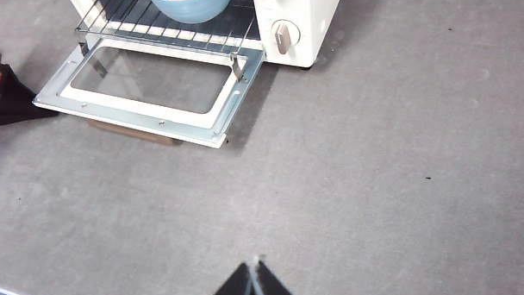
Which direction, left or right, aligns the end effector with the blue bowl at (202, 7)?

From what I can see, left.

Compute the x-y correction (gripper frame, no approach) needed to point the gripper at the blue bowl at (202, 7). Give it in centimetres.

It's 6.0 cm left and 11.3 cm up.

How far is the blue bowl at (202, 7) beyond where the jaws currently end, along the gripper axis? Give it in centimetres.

39.1 cm.

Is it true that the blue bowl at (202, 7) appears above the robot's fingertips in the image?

Yes.

